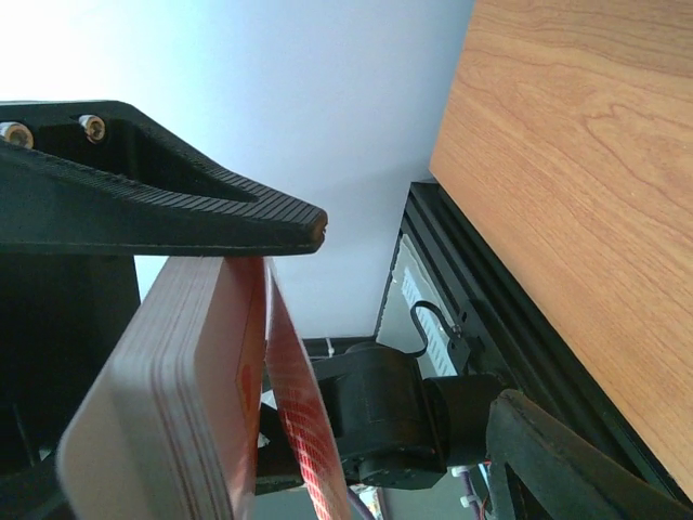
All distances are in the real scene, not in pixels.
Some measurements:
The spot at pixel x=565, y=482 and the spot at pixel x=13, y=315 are twelve centimetres apart.
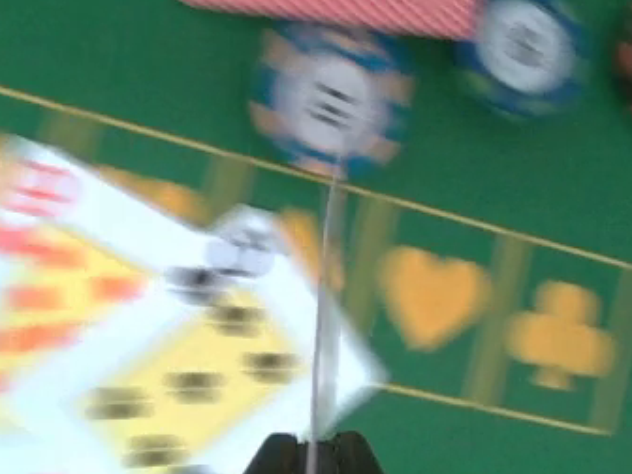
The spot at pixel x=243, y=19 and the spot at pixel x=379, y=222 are seven centimetres apart.
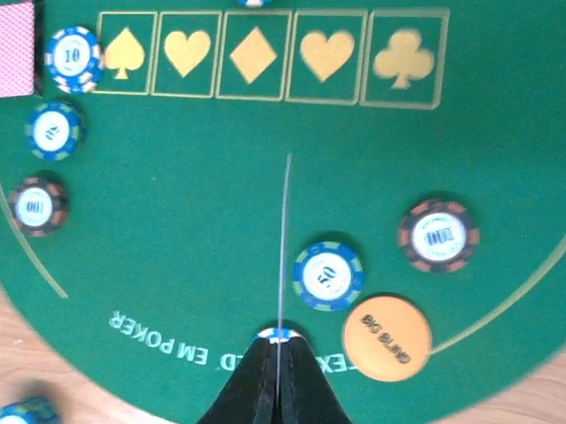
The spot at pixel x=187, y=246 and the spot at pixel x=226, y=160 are six centimetres apart.
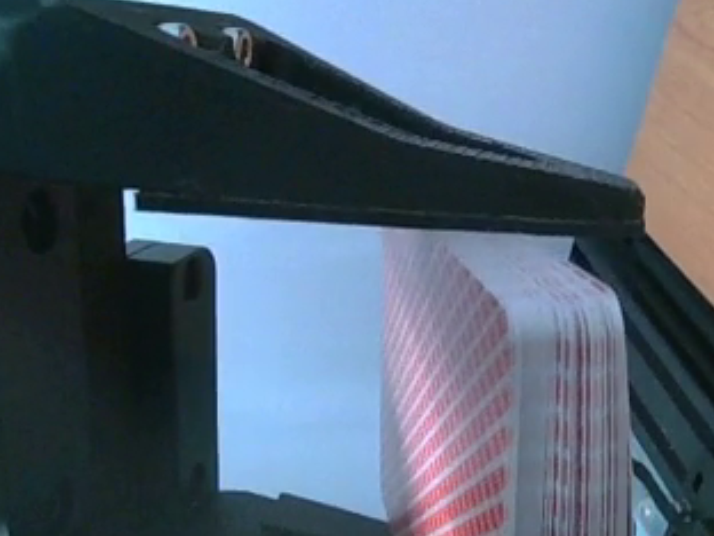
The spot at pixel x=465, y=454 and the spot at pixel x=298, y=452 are fifty-six centimetres apart.
